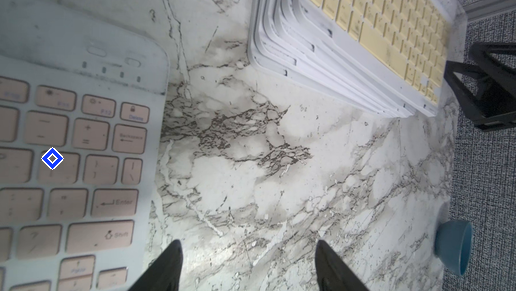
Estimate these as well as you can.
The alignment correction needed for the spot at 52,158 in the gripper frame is 92 mm to the left and 38 mm up.
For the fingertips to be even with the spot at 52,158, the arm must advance 16 mm.
